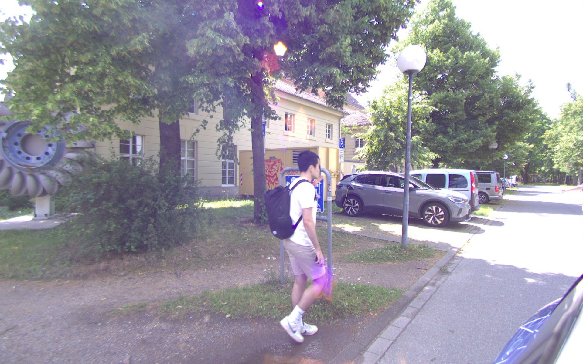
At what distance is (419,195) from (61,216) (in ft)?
29.6

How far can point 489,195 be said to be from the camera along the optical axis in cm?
1804

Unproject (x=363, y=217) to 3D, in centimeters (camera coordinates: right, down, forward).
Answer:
(265, 130, 1054)

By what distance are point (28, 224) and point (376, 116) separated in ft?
48.1

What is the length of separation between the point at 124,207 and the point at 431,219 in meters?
8.30

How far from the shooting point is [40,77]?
4368mm

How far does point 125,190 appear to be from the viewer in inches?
207

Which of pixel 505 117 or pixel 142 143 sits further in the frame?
pixel 505 117

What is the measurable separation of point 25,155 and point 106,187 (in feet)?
13.2

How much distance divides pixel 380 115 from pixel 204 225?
13078 millimetres

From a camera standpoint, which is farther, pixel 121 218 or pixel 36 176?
pixel 36 176

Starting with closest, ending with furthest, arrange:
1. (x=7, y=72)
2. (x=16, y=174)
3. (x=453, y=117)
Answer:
(x=7, y=72) → (x=16, y=174) → (x=453, y=117)

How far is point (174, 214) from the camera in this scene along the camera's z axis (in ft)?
17.2

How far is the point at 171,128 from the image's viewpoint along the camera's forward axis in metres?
14.6

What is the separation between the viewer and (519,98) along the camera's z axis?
19029mm

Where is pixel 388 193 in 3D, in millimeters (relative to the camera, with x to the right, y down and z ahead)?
(3374, 498, 10050)

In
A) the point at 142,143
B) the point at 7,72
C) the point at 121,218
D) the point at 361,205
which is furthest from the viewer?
the point at 142,143

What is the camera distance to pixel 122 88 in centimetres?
431

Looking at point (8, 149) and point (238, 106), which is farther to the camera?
point (8, 149)

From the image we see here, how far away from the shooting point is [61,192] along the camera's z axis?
5136 millimetres

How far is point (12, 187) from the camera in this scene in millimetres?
7037

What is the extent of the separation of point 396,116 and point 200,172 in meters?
11.9

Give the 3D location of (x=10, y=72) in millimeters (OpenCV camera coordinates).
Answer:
(-3815, -1402, 4147)
